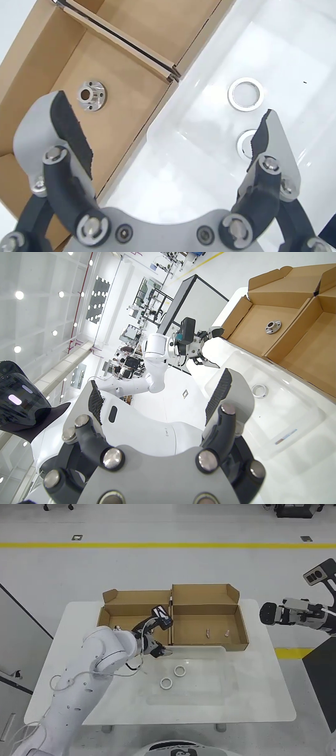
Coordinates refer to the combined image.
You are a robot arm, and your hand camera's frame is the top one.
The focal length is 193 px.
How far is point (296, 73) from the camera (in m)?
0.273
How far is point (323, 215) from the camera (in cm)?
25.2
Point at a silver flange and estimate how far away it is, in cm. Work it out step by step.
Pixel: (91, 94)
Opposite edges: (91, 80), (91, 111)
Apparent size = 111 - 80 = 31 px
True size: about 5.4 cm
Distance from the camera = focal length * true size / apparent size = 193 * 5.4 / 31 = 33.6 cm
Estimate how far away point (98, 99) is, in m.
0.331
